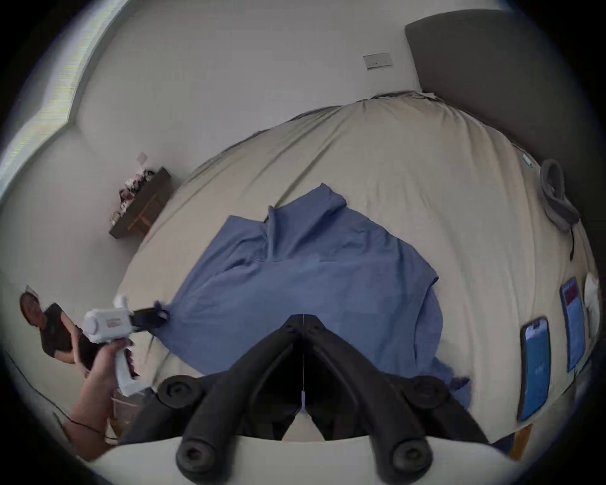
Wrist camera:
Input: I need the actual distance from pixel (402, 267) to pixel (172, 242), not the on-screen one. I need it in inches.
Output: Approx. 30.7 inches
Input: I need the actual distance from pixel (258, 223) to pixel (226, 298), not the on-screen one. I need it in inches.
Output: Approx. 7.5 inches
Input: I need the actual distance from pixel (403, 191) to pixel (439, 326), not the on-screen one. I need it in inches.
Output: Approx. 10.2 inches
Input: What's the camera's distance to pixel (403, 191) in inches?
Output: Approx. 12.5 inches
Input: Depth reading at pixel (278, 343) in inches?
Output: Approx. 3.1 inches
